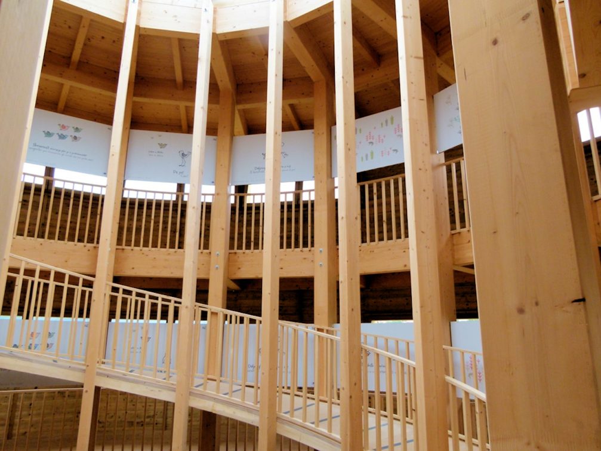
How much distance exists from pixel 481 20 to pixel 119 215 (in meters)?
7.72

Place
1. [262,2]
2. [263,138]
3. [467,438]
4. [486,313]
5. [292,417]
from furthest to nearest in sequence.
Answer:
[263,138], [262,2], [292,417], [467,438], [486,313]

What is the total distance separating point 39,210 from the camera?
296 inches

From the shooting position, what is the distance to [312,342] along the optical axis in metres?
7.18

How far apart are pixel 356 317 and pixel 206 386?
259cm

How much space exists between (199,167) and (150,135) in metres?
3.82

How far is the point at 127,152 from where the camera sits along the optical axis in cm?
840

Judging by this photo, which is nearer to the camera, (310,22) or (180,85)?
(310,22)

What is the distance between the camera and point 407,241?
271 inches

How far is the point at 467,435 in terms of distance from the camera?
3312mm

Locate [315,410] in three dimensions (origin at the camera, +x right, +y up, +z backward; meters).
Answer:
(0.15, -1.83, -4.51)

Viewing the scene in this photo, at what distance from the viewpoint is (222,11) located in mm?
6902

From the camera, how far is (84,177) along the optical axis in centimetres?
962

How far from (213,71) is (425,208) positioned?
6.41 meters

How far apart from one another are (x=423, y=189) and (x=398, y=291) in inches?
263

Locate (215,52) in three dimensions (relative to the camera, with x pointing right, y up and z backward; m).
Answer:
(-1.42, 2.89, -7.62)

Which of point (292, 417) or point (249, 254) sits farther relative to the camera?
point (249, 254)

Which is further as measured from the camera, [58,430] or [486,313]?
[58,430]

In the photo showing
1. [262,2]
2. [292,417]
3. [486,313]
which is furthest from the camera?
[262,2]

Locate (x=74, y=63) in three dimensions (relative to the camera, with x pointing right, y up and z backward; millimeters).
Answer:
(-4058, 2920, -8195)

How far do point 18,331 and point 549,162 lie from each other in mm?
8456

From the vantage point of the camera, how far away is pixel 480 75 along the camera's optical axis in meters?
1.04

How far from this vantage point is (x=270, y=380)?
4.35 m
